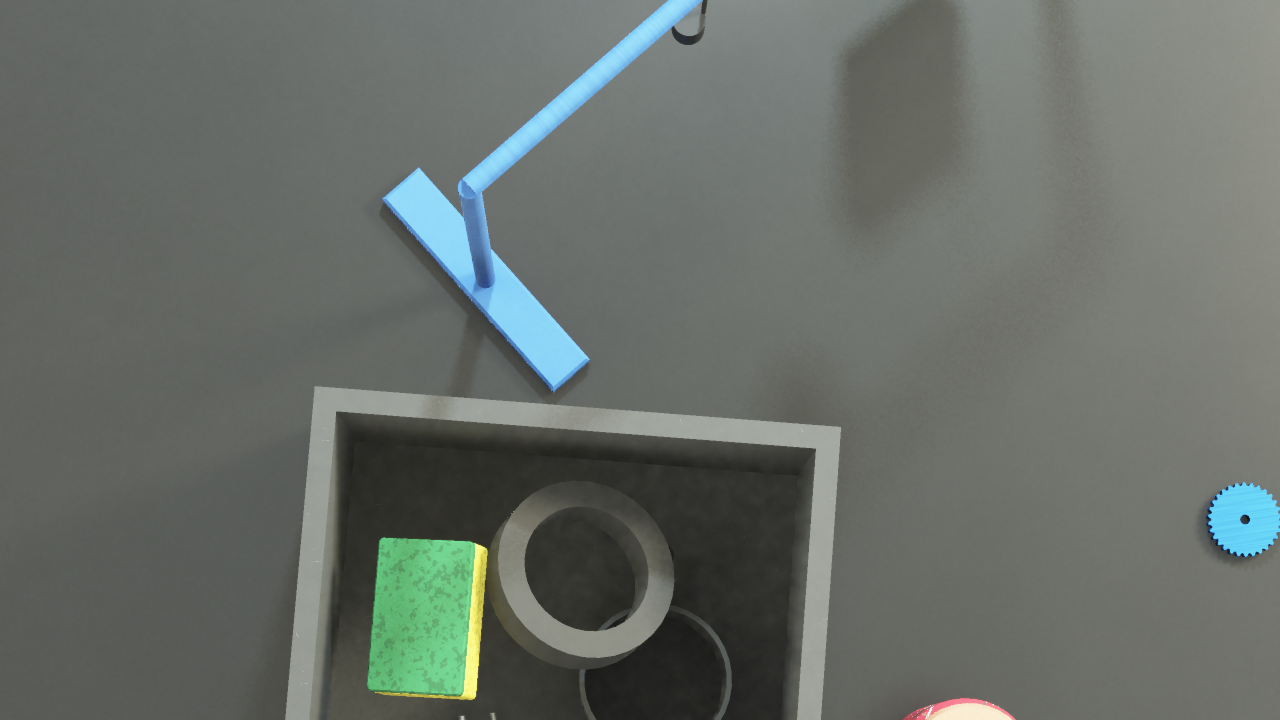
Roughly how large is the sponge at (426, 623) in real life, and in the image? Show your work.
Real size ~ 9.0 cm
Edges: (420, 696), (433, 540)
Apparent size = sqrt((433 - 420)**2 + (696 - 540)**2) = 157 px
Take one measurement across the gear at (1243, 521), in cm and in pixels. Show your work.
Real size ~ 4.5 cm
Edges: (1243, 483), (1243, 556)
Apparent size = 556 - 483 = 73 px
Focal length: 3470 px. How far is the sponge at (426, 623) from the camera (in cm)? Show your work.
Distance from the camera = focal length * real size / apparent size = 3470 * 9.0 / 157 = 198.9 cm
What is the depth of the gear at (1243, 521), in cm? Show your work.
Distance from the camera = focal length * real size / apparent size = 3470 * 4.5 / 73 = 213.9 cm
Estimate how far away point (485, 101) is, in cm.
216.8
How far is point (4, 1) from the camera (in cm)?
217.0
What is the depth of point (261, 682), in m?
2.120
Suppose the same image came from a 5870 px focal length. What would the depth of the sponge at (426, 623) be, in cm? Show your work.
Distance from the camera = focal length * real size / apparent size = 5870 * 9.0 / 157 = 336.5 cm
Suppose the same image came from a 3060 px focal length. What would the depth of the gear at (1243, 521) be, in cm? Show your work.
Distance from the camera = focal length * real size / apparent size = 3060 * 4.5 / 73 = 188.6 cm
